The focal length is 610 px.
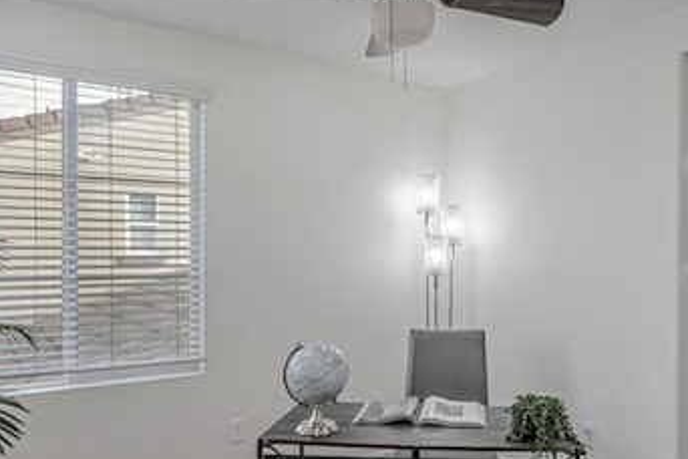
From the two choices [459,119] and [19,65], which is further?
[459,119]

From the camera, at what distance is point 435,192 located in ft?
13.5

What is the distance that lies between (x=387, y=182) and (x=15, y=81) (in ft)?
6.89

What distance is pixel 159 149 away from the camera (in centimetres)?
349

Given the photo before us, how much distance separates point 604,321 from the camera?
317 cm

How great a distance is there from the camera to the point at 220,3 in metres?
3.09

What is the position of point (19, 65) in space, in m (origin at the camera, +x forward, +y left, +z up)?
(3.13, 1.47, 0.75)

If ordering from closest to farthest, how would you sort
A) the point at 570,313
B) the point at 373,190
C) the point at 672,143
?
1. the point at 672,143
2. the point at 570,313
3. the point at 373,190

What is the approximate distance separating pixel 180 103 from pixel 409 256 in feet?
5.65

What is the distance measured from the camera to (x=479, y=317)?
407cm

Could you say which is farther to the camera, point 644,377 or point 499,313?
point 499,313

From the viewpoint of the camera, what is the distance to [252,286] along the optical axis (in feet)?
12.1

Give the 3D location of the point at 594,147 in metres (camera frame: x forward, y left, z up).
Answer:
(3.27, -1.40, 0.45)

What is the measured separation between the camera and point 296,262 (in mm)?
3816

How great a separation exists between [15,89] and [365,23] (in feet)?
5.55

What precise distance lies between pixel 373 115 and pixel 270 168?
824mm

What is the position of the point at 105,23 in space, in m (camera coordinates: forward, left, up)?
(3.33, 1.16, 1.03)

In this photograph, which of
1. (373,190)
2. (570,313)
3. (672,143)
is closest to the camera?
(672,143)

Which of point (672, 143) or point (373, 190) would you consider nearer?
point (672, 143)

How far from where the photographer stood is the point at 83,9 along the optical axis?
3252 millimetres

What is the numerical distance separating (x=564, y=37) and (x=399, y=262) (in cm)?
177

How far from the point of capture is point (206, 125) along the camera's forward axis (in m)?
3.58

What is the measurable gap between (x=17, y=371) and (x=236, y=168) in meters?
1.47
